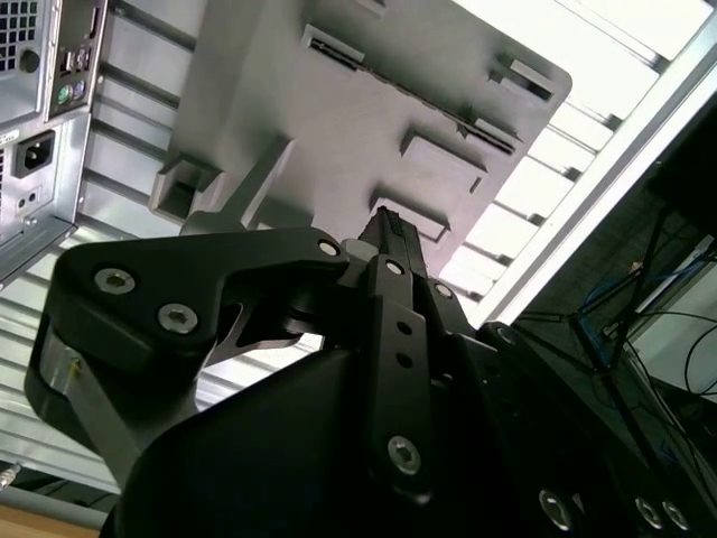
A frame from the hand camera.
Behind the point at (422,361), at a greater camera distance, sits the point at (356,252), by 4.5 centimetres.
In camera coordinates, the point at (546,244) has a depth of 33.6 centimetres.
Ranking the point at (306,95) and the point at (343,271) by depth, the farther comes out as the point at (306,95).
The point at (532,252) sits 33.9 centimetres from the camera.
